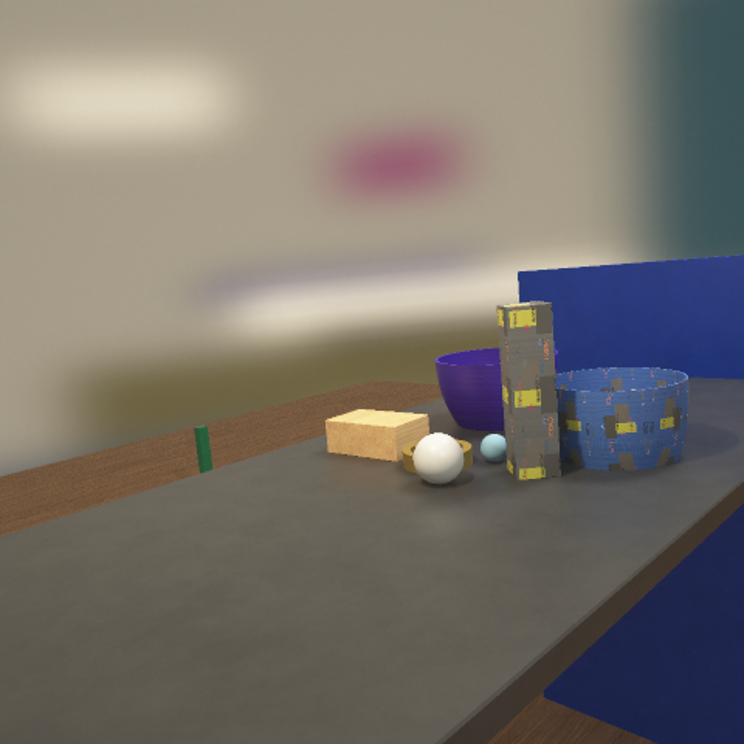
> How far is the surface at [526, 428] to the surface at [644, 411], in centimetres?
14.7 centimetres.
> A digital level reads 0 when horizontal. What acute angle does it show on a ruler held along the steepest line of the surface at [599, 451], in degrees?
79 degrees.
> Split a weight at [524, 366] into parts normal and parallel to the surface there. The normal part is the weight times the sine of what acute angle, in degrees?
0 degrees.
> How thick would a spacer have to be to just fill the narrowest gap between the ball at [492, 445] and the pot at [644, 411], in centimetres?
6.1 centimetres.
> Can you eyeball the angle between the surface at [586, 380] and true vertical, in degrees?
1 degree.
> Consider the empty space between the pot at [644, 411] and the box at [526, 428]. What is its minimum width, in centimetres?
1.2 centimetres.
